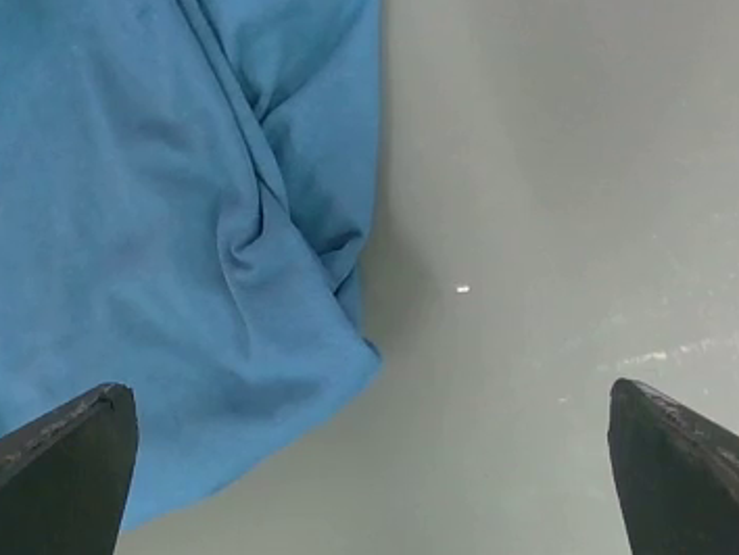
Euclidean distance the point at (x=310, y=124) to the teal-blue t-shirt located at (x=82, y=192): 3 inches.
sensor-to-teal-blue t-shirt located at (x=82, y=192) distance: 11 inches.
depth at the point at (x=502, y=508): 12 inches.
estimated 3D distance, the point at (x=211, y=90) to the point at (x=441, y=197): 3 inches.
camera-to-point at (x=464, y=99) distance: 11 inches.
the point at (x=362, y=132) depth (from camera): 11 inches.
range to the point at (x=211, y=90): 10 inches.
